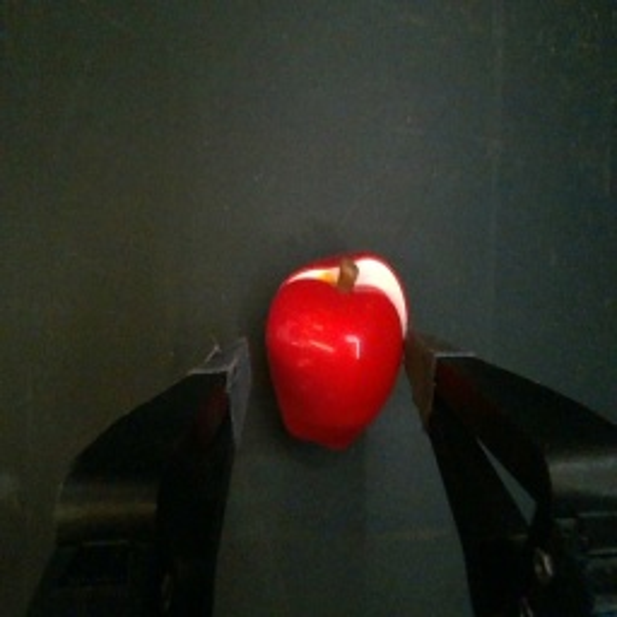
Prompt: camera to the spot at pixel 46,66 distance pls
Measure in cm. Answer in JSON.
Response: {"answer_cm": 18.0}

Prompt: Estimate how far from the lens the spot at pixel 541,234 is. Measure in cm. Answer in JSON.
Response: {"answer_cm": 20.5}

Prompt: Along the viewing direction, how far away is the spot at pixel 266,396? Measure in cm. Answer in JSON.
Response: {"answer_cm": 18.7}

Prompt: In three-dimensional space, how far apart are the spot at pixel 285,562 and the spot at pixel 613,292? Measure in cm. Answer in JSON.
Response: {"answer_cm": 20.9}

